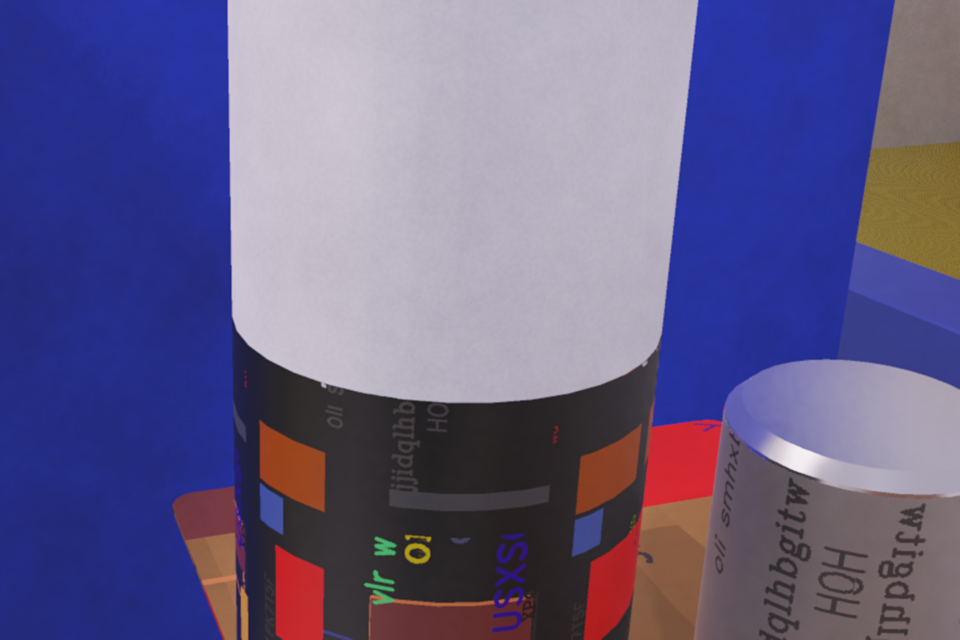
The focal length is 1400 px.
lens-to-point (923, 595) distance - 341 mm
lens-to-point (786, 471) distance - 339 mm
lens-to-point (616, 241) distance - 249 mm
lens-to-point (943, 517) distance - 333 mm
